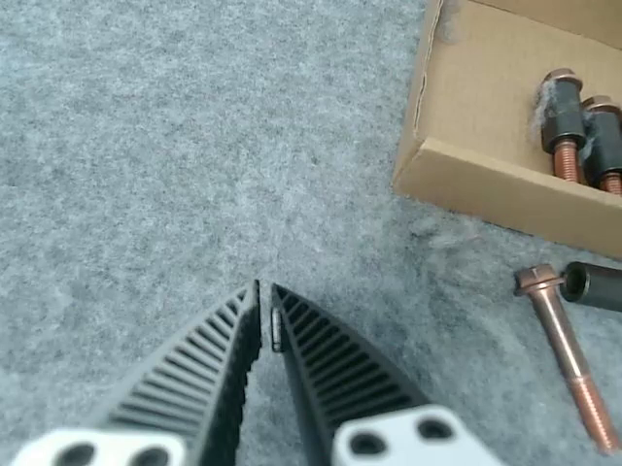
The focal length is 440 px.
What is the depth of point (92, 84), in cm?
21.3
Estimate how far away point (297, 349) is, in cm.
10.2
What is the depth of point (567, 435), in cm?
16.7
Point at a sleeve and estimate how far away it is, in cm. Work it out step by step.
Location: (595, 285)
Endpoints: (589, 305), (597, 265)
Size in pixels = √((597 - 589)² + (305 - 265)²) = 41 px
True size ≈ 1.7 cm
Depth = focal length × true size / size in pixels = 440 × 1.7 / 41 = 18.2 cm
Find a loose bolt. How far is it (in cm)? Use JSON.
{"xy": [569, 360], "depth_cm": 17.4}
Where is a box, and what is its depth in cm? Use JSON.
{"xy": [505, 194], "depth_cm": 17.9}
